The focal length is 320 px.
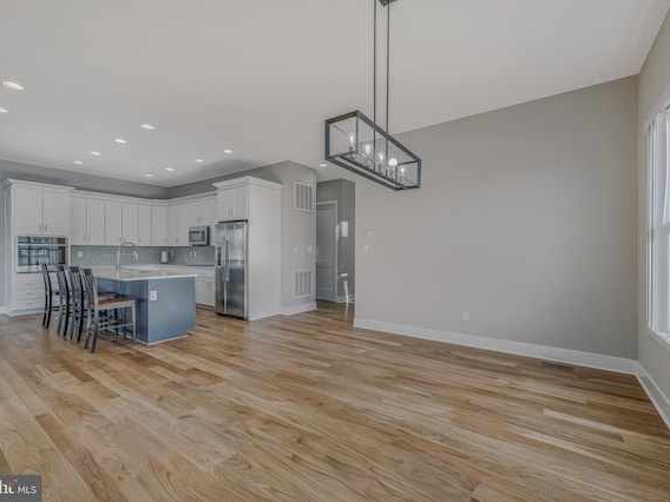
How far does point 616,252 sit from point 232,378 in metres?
4.06

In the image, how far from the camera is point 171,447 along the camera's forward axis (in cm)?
200

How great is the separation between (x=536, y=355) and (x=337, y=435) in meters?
2.76

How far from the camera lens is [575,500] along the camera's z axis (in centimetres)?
158

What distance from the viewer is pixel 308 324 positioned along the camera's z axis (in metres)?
5.36

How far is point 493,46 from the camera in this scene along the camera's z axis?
2715 mm

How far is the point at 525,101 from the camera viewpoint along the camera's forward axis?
3700mm

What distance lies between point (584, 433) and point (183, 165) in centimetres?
712

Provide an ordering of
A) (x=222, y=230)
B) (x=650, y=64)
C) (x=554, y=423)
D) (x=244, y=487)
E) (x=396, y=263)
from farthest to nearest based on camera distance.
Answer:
(x=222, y=230) > (x=396, y=263) > (x=650, y=64) > (x=554, y=423) > (x=244, y=487)

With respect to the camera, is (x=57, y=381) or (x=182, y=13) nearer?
(x=182, y=13)

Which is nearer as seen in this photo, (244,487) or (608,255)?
(244,487)

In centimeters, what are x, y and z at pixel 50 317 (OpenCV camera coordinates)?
(-460, 107, 517)

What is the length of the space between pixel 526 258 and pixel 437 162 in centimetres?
170

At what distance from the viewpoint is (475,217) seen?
407cm

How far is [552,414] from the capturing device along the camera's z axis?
2417 millimetres

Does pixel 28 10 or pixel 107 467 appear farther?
pixel 28 10

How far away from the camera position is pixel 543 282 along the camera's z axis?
3.62 meters

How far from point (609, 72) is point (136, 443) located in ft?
16.7

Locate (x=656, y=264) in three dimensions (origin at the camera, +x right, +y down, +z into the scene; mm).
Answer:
(2763, 115, 2707)

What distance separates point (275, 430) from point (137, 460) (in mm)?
813

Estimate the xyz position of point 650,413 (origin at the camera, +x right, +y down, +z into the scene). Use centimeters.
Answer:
(243, 124, 242)

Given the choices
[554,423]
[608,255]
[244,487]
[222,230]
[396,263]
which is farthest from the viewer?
[222,230]

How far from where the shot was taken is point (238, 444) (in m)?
2.03
